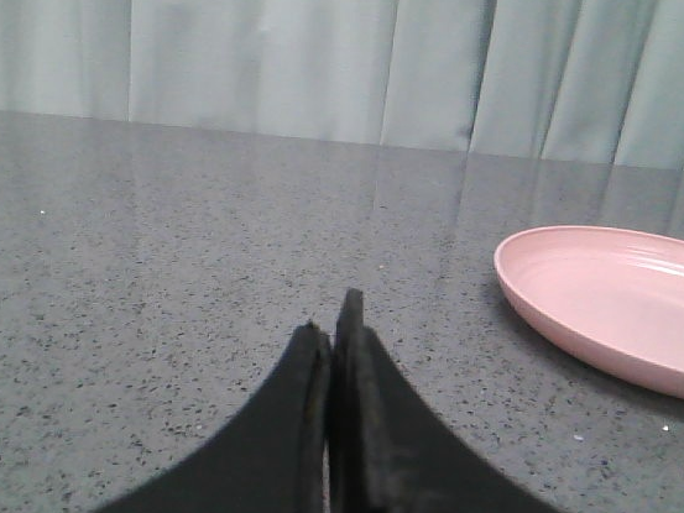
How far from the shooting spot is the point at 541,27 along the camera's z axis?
717 millimetres

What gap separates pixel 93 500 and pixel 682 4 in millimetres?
796

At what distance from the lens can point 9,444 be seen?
0.231m

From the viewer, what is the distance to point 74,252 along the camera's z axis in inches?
15.38

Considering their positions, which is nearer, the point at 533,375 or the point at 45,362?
the point at 45,362

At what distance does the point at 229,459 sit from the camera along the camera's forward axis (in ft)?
0.235

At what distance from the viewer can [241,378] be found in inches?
11.04

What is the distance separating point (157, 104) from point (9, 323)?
500mm

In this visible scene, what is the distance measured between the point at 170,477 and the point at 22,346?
259 millimetres

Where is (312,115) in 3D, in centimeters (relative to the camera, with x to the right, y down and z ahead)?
(-3.7, -17.8, 75.8)

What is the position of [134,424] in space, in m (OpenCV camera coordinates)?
(-0.083, 0.067, 0.246)

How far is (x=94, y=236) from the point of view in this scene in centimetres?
41.6

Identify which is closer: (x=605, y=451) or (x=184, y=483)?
(x=184, y=483)

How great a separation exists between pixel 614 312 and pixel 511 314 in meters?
0.064

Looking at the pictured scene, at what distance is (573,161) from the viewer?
2.582ft

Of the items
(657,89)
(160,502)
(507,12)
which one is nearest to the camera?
(160,502)

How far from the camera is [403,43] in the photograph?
0.722m

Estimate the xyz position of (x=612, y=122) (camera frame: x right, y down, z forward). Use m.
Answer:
(0.349, -0.172, 0.780)

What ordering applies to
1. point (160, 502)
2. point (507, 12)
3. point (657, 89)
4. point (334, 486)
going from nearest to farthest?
point (160, 502), point (334, 486), point (507, 12), point (657, 89)

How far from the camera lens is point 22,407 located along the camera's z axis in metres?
0.251

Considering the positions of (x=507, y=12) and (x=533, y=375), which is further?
(x=507, y=12)

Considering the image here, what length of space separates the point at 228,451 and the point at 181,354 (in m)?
0.231

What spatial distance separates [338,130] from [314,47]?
0.105 metres
